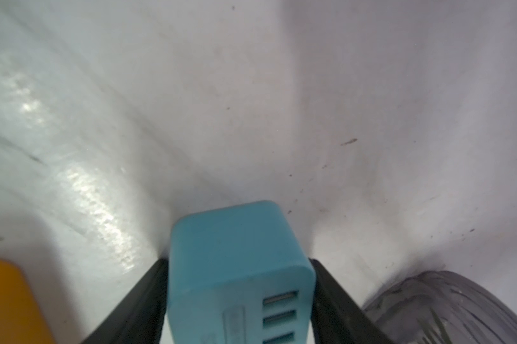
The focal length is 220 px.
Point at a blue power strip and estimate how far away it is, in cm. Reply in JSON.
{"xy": [241, 278], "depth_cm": 6.4}
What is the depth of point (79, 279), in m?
0.087
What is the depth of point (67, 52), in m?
0.058
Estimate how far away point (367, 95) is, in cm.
8.4
